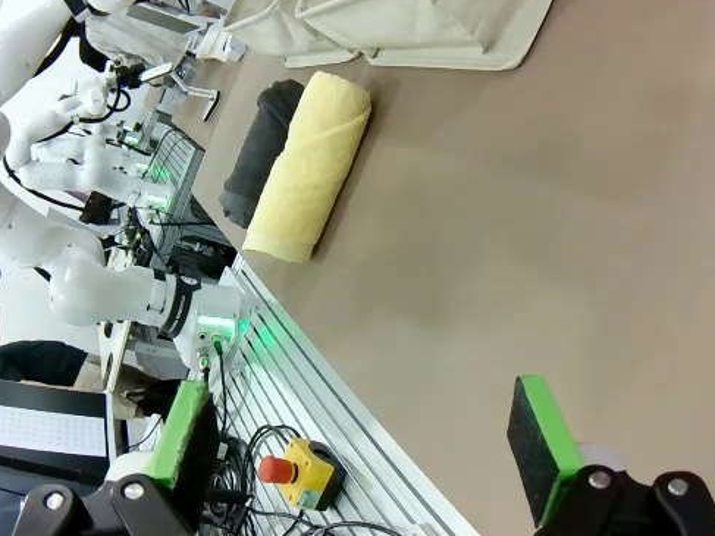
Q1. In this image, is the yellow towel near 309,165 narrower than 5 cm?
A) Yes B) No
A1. B)

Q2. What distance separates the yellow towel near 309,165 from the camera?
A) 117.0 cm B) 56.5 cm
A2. B)

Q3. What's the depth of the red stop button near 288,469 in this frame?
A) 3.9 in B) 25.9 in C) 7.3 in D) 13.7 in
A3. B)

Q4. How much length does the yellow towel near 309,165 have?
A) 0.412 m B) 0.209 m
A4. B)

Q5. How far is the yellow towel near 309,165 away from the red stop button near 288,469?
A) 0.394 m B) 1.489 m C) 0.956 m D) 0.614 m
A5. A)

